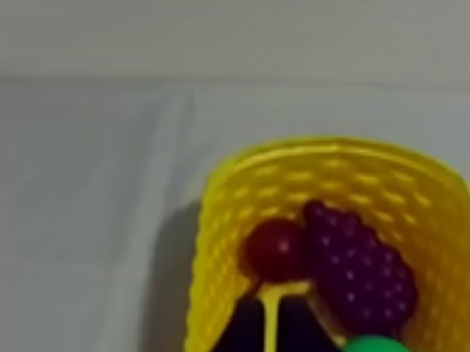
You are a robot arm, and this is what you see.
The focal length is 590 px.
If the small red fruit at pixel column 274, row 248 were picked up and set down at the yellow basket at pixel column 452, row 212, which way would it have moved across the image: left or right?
right
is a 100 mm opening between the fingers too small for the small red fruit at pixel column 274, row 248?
no
